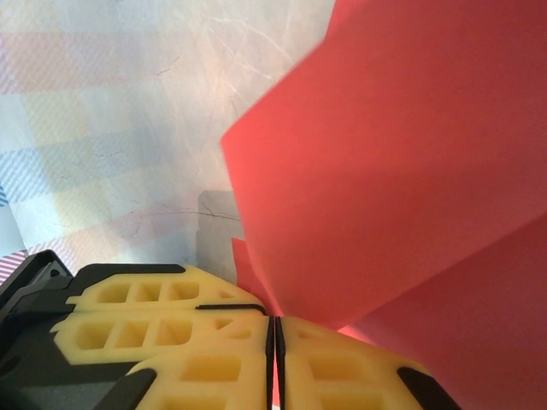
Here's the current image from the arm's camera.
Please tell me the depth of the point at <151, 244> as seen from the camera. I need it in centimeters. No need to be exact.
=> The camera is 18 cm from the point at <151, 244>.
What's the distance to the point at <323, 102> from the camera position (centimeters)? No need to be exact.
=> It's roughly 8 cm from the lens.
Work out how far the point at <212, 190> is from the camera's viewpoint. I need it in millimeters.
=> Approximately 121 mm.
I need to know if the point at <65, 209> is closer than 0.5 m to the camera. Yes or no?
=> yes
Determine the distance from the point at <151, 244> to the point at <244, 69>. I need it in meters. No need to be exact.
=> Close to 0.12 m.
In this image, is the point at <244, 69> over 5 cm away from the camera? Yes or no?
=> yes
